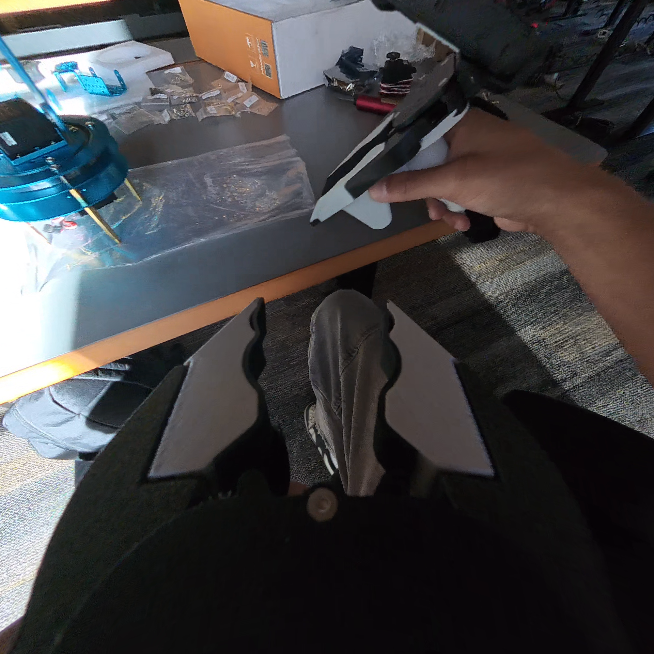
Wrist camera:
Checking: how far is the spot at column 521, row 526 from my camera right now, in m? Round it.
0.05 meters.
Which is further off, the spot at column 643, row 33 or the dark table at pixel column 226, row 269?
The spot at column 643, row 33.
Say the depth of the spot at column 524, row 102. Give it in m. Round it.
2.05 meters.
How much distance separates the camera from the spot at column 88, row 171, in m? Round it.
0.23 meters.
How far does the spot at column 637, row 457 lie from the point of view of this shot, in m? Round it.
0.22 meters.
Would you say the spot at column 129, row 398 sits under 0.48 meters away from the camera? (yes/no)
No.
